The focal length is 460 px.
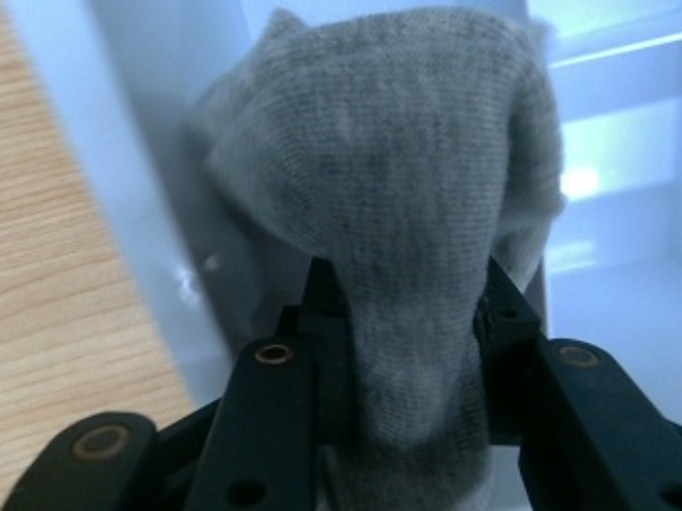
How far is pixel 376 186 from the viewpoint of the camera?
6.9 cm

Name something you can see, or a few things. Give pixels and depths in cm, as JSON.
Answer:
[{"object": "grey knitted sock", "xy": [403, 182], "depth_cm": 6.8}]

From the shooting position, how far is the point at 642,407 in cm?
5.9

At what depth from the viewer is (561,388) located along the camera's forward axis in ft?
0.206

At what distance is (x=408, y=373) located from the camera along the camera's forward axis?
73 mm

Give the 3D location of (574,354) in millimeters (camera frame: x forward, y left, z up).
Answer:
(71, -37, -16)

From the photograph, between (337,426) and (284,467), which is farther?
(337,426)

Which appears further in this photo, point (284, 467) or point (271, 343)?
point (271, 343)

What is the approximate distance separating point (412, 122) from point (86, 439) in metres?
0.060

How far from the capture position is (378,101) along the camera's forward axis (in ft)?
0.220

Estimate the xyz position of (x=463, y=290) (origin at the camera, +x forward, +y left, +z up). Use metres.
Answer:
(0.072, -0.019, -0.006)

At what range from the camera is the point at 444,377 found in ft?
0.239

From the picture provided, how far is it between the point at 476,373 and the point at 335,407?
2.4 centimetres

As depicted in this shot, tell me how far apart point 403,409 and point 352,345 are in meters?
0.013

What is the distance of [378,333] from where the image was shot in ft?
0.243

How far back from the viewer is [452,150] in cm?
6.7
